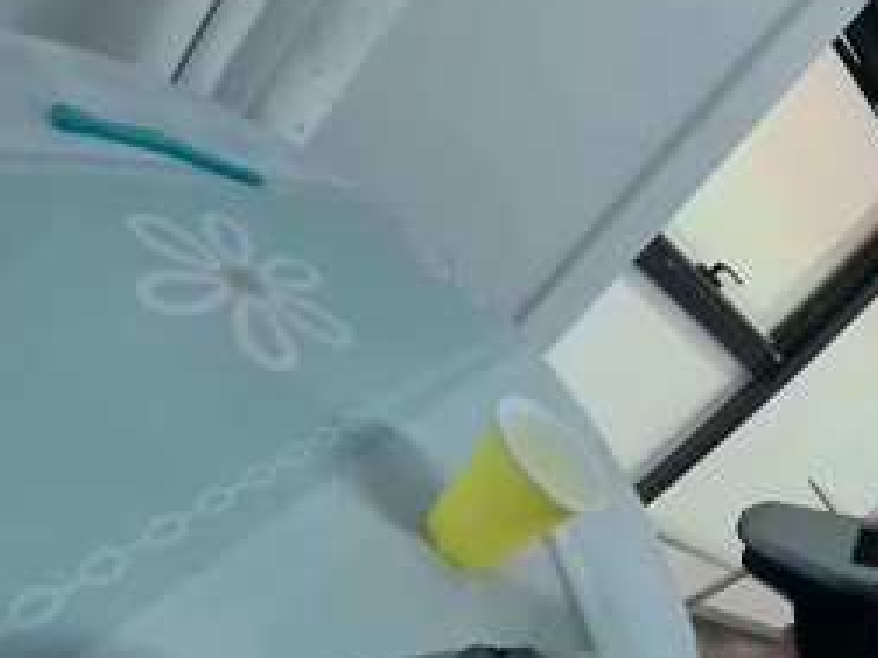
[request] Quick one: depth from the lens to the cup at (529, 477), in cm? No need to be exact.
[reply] About 24 centimeters.
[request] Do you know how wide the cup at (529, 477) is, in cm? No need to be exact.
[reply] About 5 centimeters.
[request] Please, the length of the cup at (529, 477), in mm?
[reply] About 91 millimeters.
